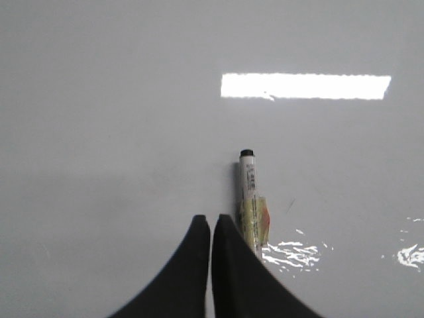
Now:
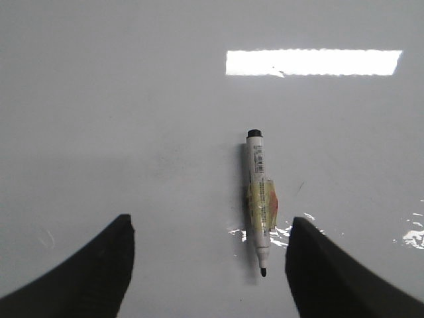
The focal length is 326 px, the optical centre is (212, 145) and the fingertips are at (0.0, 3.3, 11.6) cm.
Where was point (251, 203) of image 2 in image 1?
[244, 218]
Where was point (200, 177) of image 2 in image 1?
[195, 193]
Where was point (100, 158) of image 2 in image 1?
[97, 175]
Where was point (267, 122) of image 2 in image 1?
[259, 142]
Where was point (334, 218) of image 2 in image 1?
[324, 234]
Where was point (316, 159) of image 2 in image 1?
[306, 177]
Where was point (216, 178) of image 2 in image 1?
[210, 195]
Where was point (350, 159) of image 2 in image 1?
[338, 179]
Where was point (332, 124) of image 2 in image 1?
[321, 145]
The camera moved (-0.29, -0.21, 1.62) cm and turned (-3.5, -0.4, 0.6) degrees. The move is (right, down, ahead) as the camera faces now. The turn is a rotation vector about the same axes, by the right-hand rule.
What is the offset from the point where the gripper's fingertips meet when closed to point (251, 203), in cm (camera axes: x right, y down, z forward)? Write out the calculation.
Same point in image 1: (244, 218)
Lens distortion: small
Without the rotation = (244, 218) rotated by (3.5, 0.4, -0.6) degrees = (247, 197)
Parallax in y = 197 - 203 = -6 px, too small to triangulate
Estimated depth ~ 29.8 cm
Right of the camera = (x - centre x) * depth / focal length = (251 - 212) * 29.8 / 326 = 3.6 cm
Down from the camera = (y - centre y) * depth / focal length = (203 - 145) * 29.8 / 326 = 5.3 cm
From the fingertips = (right, down, depth) - fingertips = (3.6, 5.3, 29.8) - (0.0, 3.3, 11.6) = (3.6, 2.0, 18.2) cm
Would closing now pinch that exact spot? no
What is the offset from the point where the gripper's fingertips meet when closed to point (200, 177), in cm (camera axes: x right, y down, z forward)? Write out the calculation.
Same point in image 1: (195, 193)
Lens distortion: small
Without the rotation = (195, 193) rotated by (3.5, 0.4, -0.6) degrees = (198, 173)
Parallax in y = 173 - 177 = -4 px, too small to triangulate
Estimated depth ~ 31.8 cm
Right of the camera = (x - centre x) * depth / focal length = (200 - 212) * 31.8 / 326 = -1.2 cm
Down from the camera = (y - centre y) * depth / focal length = (177 - 145) * 31.8 / 326 = 3.1 cm
From the fingertips = (right, down, depth) - fingertips = (-1.2, 3.1, 31.8) - (0.0, 3.3, 11.6) = (-1.2, -0.2, 20.2) cm
Would closing now pinch that exact spot? no
